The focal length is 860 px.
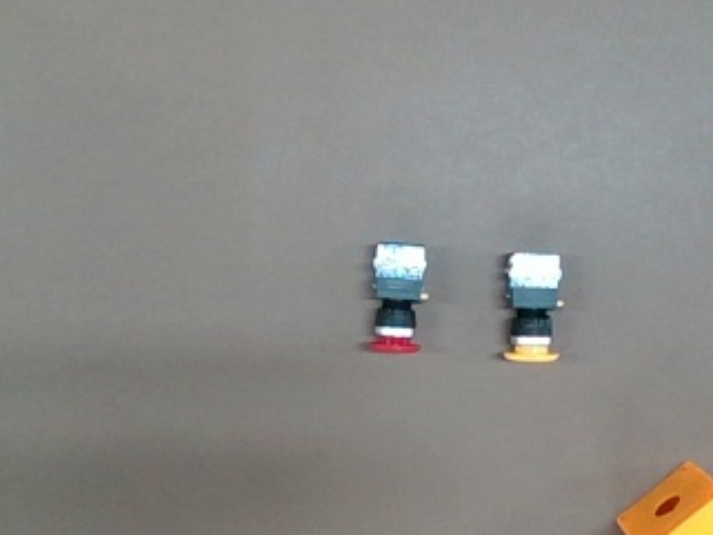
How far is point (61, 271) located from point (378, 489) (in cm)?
28.3

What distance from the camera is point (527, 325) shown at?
23.76 inches

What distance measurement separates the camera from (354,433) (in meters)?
0.64

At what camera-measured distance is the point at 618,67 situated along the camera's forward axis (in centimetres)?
61.5

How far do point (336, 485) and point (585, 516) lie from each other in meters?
0.19

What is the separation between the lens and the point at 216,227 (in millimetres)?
632

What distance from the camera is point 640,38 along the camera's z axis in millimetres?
613

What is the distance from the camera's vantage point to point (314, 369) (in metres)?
0.63

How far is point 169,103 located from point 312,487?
299 millimetres

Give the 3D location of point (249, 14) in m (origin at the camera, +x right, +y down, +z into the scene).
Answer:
(-0.075, -0.179, 0.624)

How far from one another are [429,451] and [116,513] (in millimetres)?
240

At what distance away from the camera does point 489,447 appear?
0.63 metres

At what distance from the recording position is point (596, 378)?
62.6cm

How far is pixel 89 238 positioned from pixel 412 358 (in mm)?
251

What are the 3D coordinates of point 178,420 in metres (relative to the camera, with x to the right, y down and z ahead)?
(-0.131, 0.114, 0.639)

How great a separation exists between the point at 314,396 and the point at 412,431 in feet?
0.25

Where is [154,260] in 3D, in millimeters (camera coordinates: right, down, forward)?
(-147, -4, 635)

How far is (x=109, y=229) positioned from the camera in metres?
0.64
